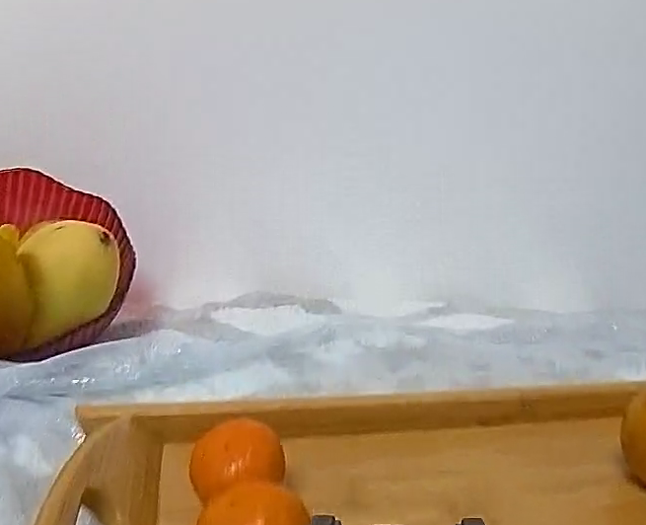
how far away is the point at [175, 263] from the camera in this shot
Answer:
0.686 m
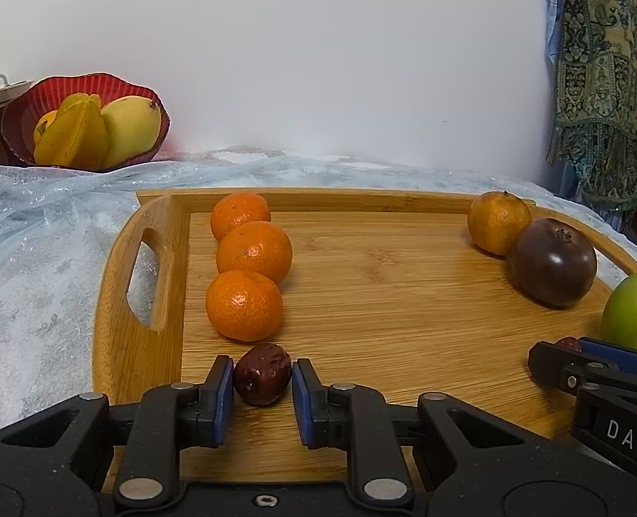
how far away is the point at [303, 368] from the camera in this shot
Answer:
0.131 m
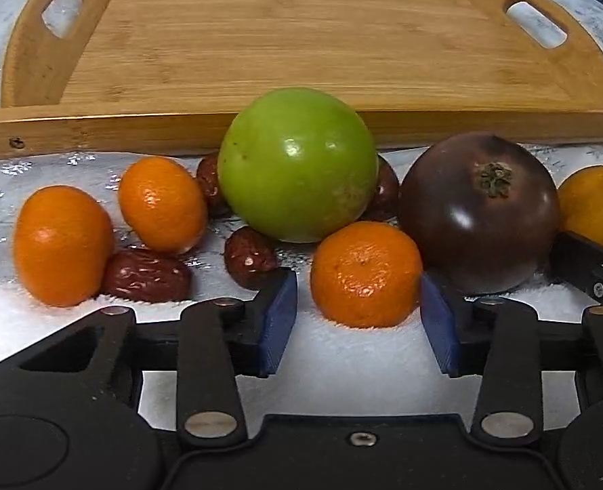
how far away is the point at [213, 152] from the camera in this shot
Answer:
0.218 m
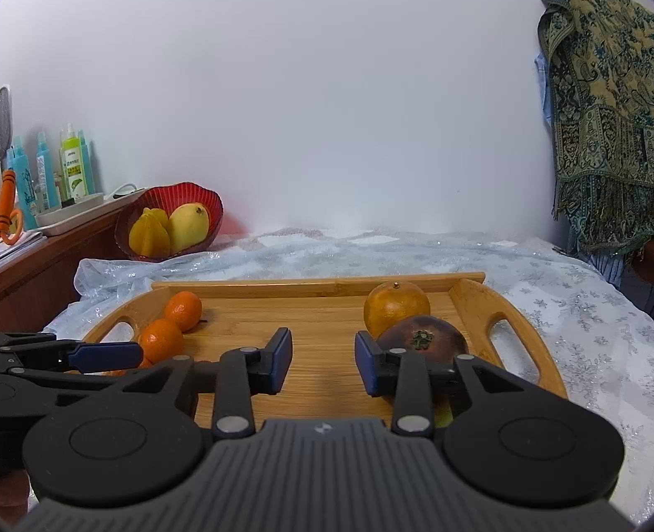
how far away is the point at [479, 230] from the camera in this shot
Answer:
0.607 m
